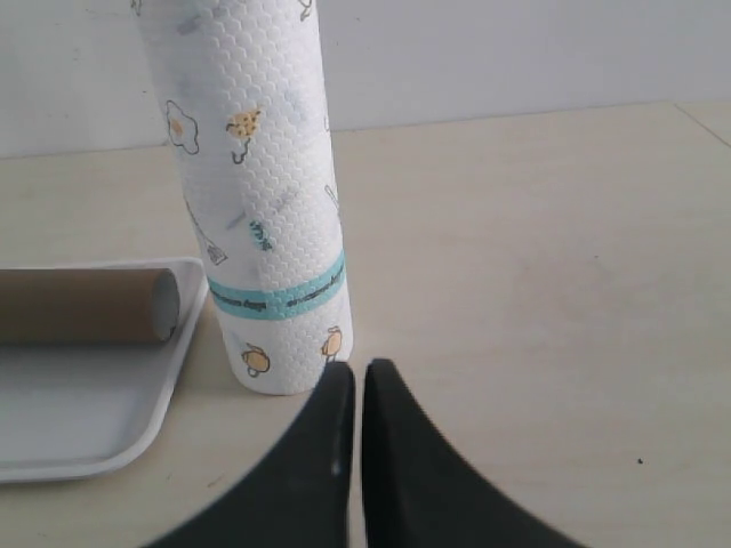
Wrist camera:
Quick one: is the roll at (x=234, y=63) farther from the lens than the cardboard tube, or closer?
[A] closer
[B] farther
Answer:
[A] closer
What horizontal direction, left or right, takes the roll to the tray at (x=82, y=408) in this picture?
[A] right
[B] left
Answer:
[B] left
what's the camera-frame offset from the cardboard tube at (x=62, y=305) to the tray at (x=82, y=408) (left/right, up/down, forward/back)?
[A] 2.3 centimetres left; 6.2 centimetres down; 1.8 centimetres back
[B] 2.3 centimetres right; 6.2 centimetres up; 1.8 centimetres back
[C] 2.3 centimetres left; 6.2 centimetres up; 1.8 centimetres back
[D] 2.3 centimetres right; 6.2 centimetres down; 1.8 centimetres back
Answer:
[D] 2.3 centimetres right; 6.2 centimetres down; 1.8 centimetres back
